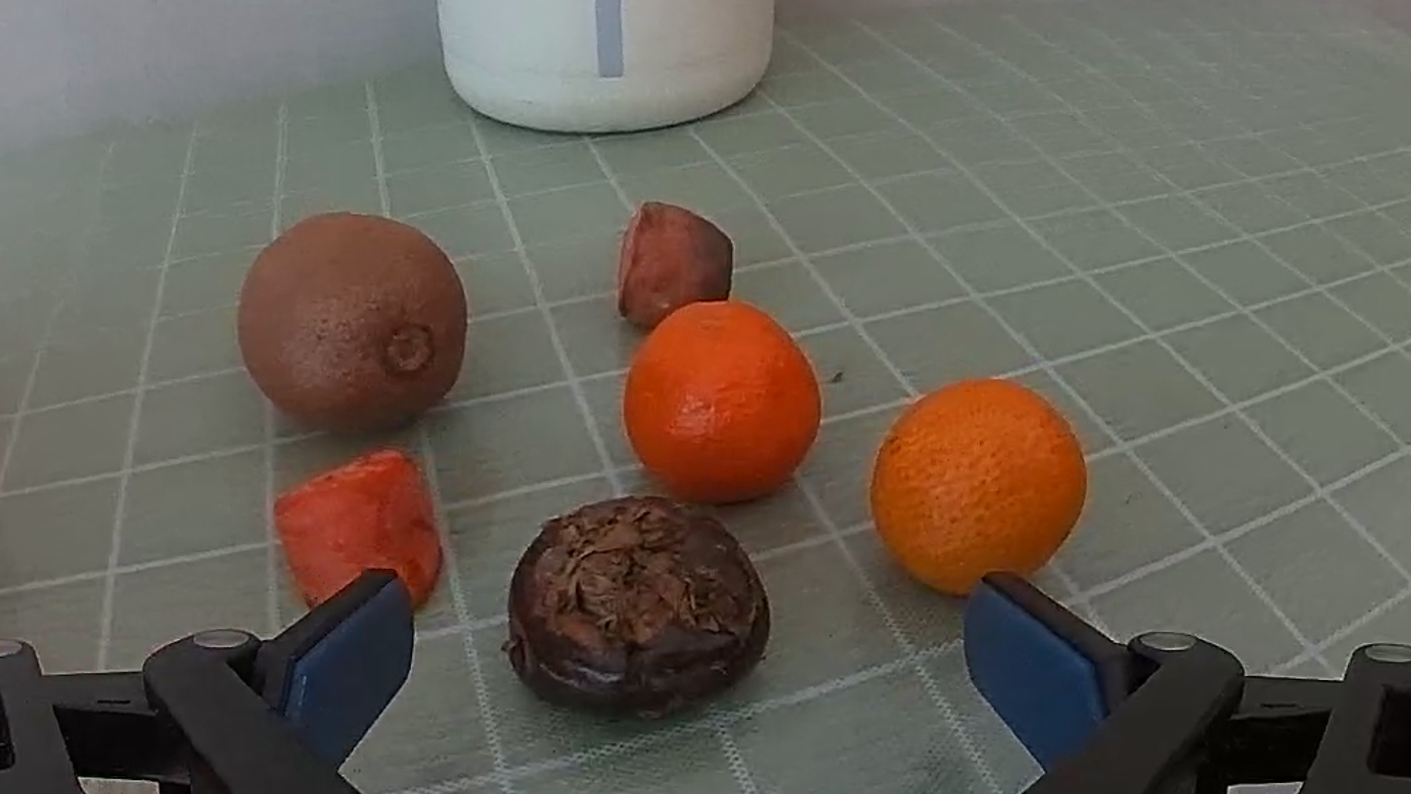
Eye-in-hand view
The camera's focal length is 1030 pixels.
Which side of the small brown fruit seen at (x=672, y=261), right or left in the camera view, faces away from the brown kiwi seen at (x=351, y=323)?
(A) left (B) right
(B) right
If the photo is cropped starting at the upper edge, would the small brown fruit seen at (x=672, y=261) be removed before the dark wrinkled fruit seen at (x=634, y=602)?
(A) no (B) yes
(B) yes
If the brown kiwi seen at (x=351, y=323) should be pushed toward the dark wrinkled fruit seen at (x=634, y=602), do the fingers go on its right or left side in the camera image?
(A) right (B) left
(B) left
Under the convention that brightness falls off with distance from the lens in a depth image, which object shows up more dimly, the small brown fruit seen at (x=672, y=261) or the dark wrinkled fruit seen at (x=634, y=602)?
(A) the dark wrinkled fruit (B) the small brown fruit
(B) the small brown fruit
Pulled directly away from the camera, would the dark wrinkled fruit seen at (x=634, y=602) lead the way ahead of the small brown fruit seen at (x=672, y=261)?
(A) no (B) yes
(A) no
